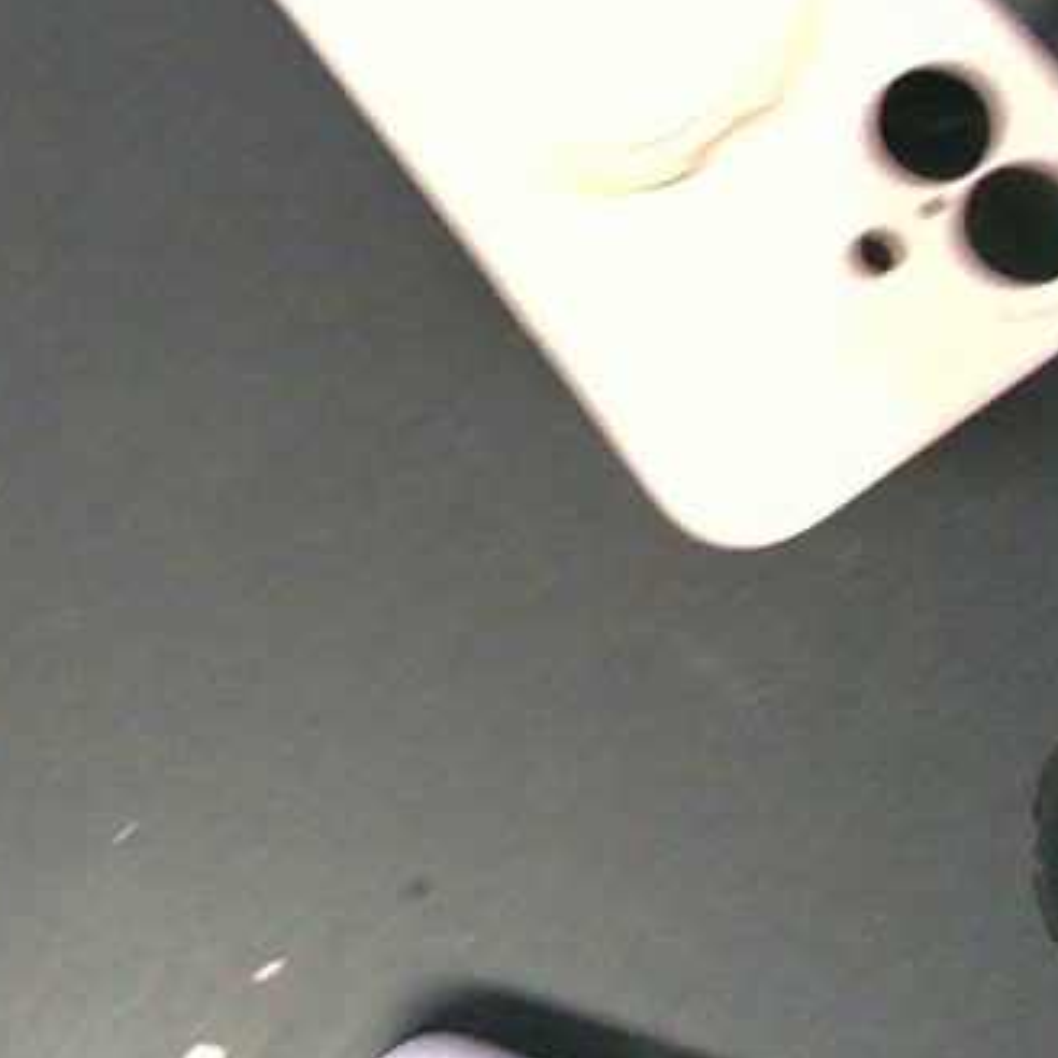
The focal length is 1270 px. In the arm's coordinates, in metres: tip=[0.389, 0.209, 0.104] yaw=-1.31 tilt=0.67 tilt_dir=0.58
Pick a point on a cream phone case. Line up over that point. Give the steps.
Cream phone case: pixel (791, 201)
Going straight down, the gripper lands at: (600, 689)
Gap right in the image ≈ 0.030 m
Gap up in the image ≈ 0.066 m
Image right, in the arm's axes = (cos(yaw), sin(yaw)) = (cos(-1.31), sin(-1.31)) = (0.258, -0.966)
Image up, in the arm's axes = (-sin(yaw), cos(yaw)) = (0.966, 0.258)
Move = gap right × image right + gap up × image up = 0.030 × (0.258, -0.966) + 0.066 × (0.966, 0.258) = (0.071, -0.012) m
New position = tip + move = (0.389, 0.209) + (0.071, -0.012) = (0.460, 0.197) m
Length of the move = √(0.071² + (-0.012)²) = 0.072 m
Lined up to begin with (within 0.02 m)? 0.072 ≥ 0.02, so no
